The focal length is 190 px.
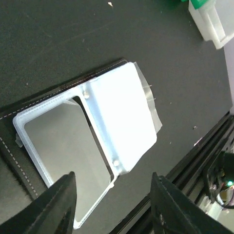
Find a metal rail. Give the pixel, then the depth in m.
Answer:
(193, 165), 0.344 m

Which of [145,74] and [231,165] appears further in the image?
[231,165]

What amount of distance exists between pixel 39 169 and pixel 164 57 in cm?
24.0

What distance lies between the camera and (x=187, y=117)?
0.335m

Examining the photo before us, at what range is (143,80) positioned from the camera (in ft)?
0.683

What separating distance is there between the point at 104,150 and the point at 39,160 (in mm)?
60

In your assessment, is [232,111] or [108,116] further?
[232,111]

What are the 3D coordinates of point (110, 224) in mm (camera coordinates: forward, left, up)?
(181, 6, -103)

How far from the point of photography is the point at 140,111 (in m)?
0.202

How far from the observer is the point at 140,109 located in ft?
0.664

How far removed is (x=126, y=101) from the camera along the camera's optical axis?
0.190 meters

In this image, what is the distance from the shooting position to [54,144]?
134 millimetres

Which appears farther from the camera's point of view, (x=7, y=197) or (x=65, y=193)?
(x=7, y=197)

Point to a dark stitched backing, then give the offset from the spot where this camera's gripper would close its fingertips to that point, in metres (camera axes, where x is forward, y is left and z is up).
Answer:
[7,135], offset (0.025, 0.069, 0.022)

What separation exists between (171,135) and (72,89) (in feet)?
0.605

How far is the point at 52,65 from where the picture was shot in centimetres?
14.9

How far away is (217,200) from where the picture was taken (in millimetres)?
397

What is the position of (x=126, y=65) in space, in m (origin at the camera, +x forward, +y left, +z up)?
(0.192, -0.010, 0.052)

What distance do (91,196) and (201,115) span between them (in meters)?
0.310
